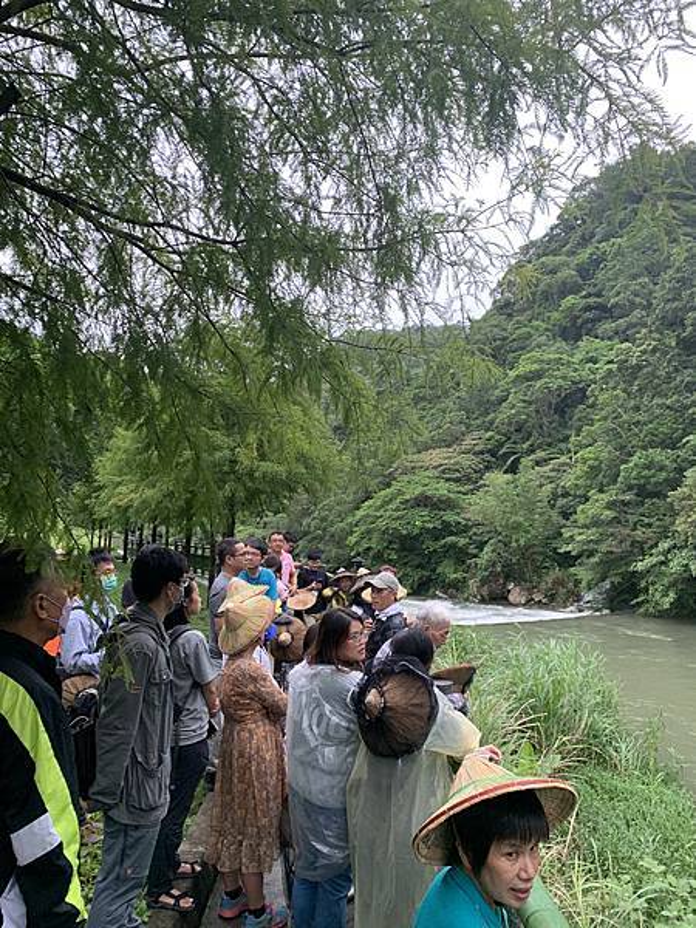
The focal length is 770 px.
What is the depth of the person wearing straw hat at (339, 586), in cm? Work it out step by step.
Edges: (343, 567), (332, 607)
Physical span ≈ 34.1 cm
Span in pixels = √((343 − 332)² + (607 − 567)²) = 41 px
Depth = focal length × physical span / span in pixels = 770 × 34.1 / 41 = 640.4 cm
